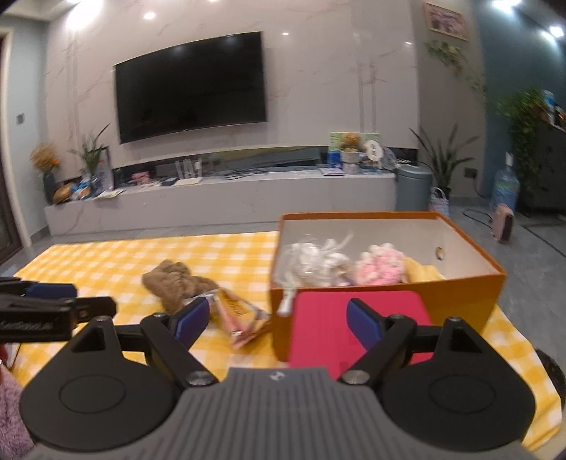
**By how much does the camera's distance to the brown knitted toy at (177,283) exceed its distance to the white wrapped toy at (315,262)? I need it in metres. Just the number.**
0.05

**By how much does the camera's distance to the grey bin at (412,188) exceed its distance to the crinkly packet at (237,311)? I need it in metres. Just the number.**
1.13

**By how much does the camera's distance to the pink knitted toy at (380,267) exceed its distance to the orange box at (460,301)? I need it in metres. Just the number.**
0.09

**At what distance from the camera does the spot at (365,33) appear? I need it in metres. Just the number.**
1.42

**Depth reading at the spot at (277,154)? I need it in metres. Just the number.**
1.87

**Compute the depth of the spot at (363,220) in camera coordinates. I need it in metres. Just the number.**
0.42

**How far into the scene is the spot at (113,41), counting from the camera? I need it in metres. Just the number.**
1.40

